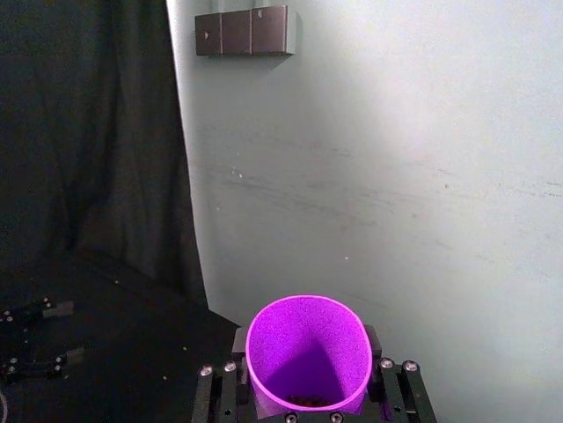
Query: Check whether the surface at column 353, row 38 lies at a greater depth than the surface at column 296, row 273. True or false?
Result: false
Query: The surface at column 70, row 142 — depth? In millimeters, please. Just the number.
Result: 806
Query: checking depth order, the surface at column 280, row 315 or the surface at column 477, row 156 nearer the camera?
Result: surface at column 280, row 315
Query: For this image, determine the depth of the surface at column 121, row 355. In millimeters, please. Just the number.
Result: 547
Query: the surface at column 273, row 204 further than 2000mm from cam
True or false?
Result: false
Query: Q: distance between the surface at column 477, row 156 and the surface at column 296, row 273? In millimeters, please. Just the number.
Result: 498
